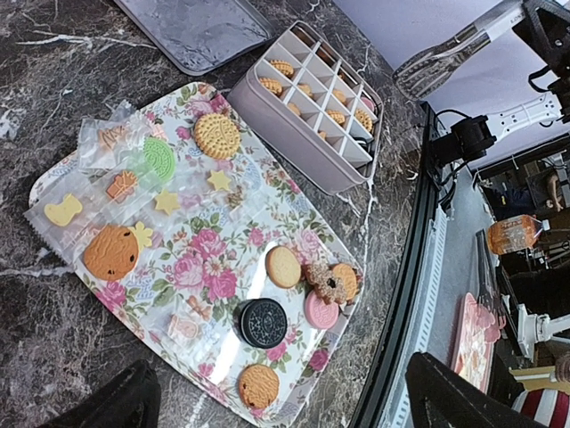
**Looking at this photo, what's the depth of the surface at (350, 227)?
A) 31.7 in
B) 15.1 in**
B

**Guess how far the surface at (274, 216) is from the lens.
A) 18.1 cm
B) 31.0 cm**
B

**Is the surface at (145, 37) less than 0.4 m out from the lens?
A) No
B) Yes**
B

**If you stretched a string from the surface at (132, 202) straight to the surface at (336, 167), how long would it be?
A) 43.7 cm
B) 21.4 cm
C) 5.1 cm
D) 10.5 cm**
B

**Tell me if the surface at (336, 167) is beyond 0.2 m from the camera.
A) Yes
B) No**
A

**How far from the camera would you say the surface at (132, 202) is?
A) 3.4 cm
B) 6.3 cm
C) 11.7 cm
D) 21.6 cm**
D

